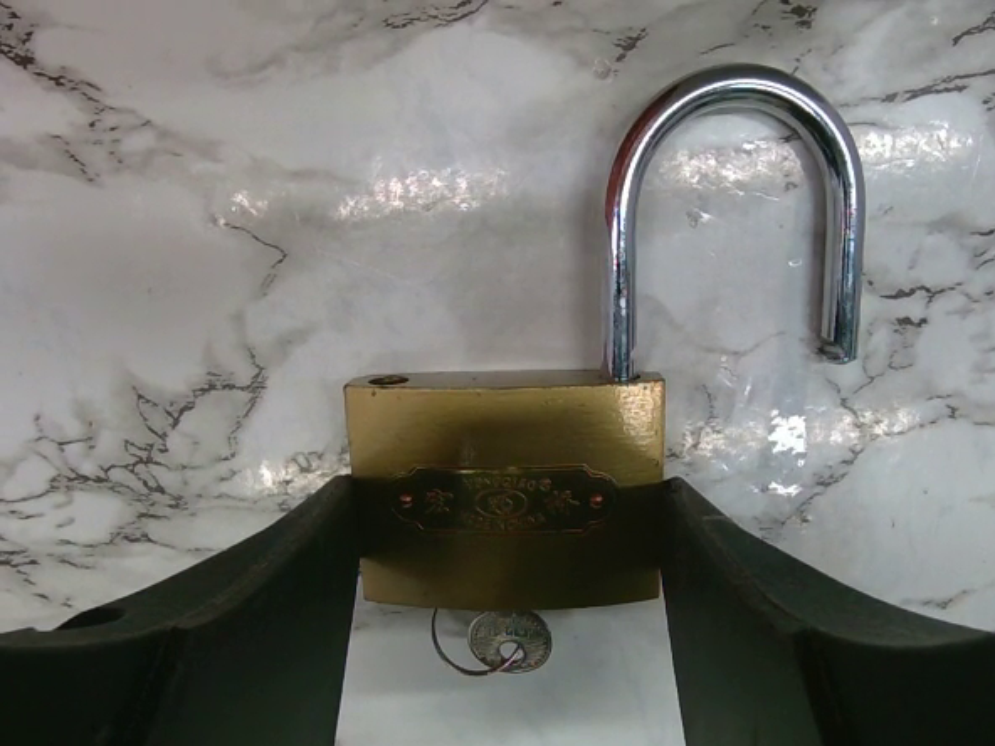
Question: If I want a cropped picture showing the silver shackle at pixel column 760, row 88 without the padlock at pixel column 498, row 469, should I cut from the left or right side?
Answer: left

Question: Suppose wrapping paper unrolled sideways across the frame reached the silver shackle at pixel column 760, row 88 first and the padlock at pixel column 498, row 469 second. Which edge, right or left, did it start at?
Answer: right

